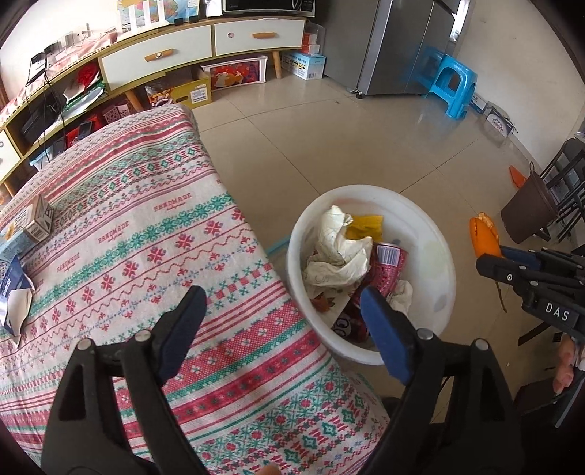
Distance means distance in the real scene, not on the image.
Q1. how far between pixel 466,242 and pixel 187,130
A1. 87.8 centimetres

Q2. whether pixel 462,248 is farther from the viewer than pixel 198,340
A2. yep

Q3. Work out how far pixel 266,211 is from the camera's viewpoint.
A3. 59.6 centimetres

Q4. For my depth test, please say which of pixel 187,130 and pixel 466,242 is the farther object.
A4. pixel 466,242

